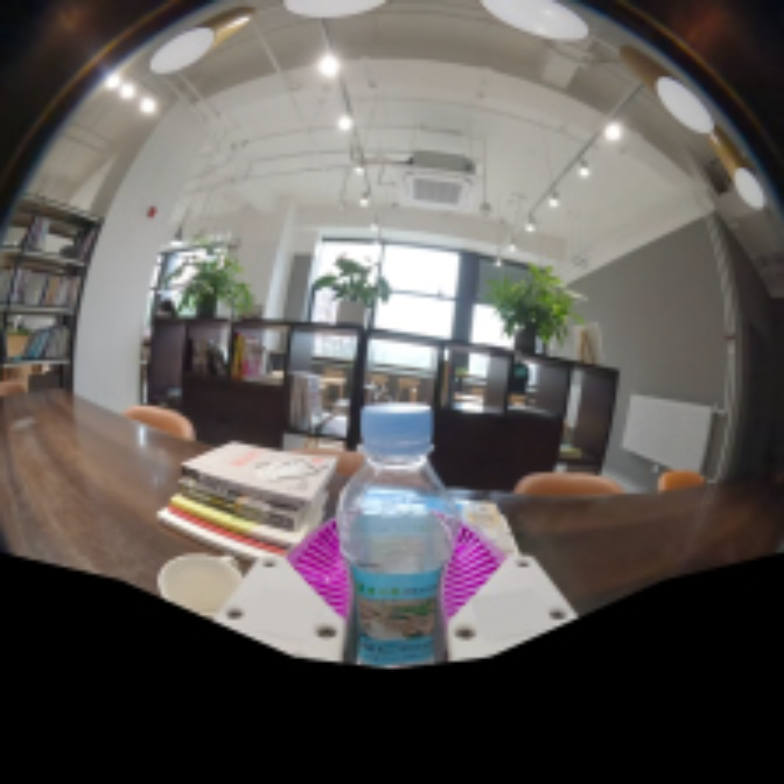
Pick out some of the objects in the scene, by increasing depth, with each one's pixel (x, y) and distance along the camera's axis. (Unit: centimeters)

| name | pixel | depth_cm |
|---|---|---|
| white paper cup | [201, 582] | 17.1 |
| book | [295, 481] | 44.4 |
| book | [484, 516] | 50.1 |
| orange chair | [540, 484] | 73.5 |
| orange chair | [166, 421] | 79.8 |
| green potted plant | [533, 309] | 153.0 |
| green potted plant | [215, 278] | 157.5 |
| green potted plant | [355, 285] | 168.1 |
| ceiling air conditioner | [428, 180] | 284.3 |

